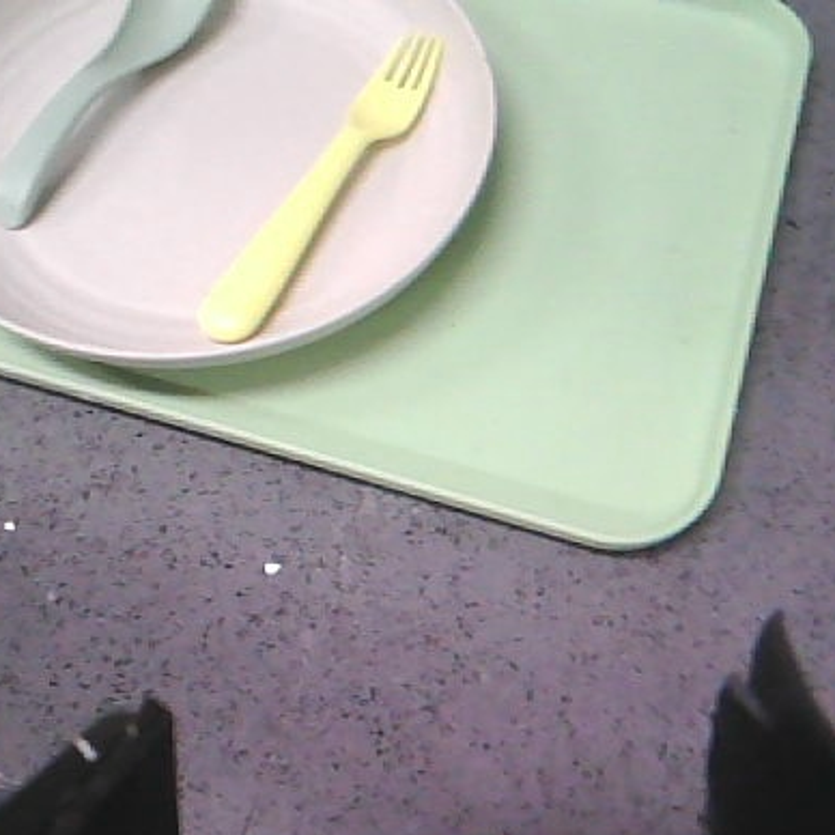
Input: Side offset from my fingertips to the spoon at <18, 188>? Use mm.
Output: For the spoon at <18, 188>: 150 millimetres to the left.
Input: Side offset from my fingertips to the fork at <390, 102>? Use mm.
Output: For the fork at <390, 102>: 14 millimetres to the left.
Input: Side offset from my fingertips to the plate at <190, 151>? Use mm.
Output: For the plate at <190, 151>: 92 millimetres to the left.
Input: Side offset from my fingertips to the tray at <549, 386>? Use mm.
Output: For the tray at <549, 386>: 43 millimetres to the right.
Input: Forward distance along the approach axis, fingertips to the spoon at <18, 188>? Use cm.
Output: Approximately 30.8 centimetres.
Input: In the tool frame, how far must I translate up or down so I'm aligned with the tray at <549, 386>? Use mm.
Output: The up/down move of the end effector in its own frame that lines it up with the tray at <549, 386> is 24 millimetres down.
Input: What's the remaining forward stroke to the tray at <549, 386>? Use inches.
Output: 10.3 inches from the fingertips.
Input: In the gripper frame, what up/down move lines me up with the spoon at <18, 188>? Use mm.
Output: In the gripper frame, the vertical correction needed to align with the spoon at <18, 188> is 38 millimetres up.
